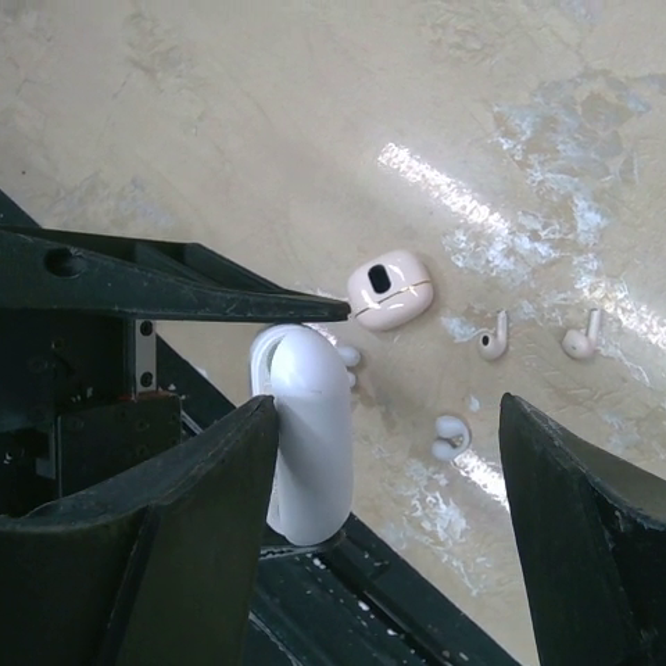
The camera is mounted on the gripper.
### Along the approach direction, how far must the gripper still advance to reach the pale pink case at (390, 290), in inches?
Looking down the gripper's axis, the fingertips are behind the pale pink case at (390, 290) by 6.2 in.

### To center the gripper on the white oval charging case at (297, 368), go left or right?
Relative to my fingers, the white oval charging case at (297, 368) is on my left.

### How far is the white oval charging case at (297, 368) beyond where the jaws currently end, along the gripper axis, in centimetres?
The white oval charging case at (297, 368) lies ahead of the gripper tips, along the gripper axis, by 0.9 cm.

